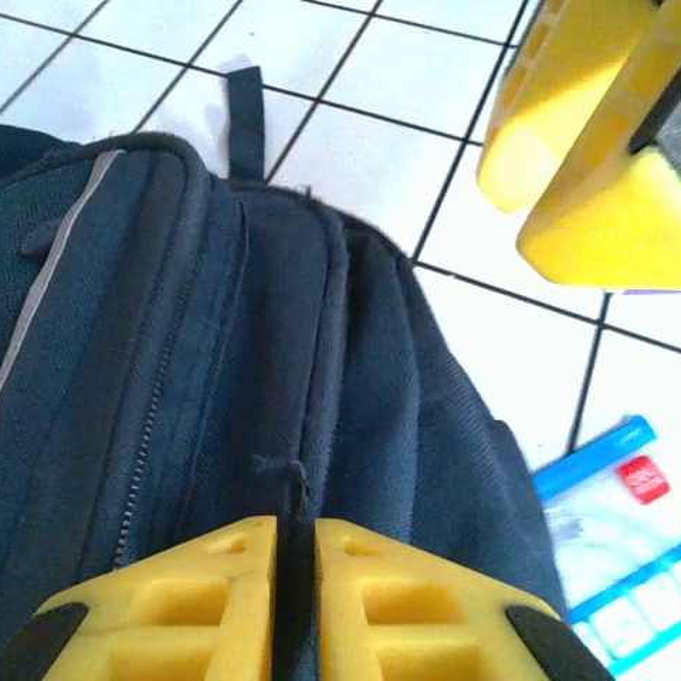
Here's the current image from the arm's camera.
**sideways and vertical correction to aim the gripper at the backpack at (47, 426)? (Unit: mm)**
Needs 50 mm left and 7 mm up to point at the backpack at (47, 426).

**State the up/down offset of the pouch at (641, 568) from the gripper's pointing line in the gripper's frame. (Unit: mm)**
115 mm down relative to the gripper axis.

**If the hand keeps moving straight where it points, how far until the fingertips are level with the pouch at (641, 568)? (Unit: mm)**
The pouch at (641, 568): 98 mm.

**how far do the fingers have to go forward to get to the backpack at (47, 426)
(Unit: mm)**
25 mm forward.

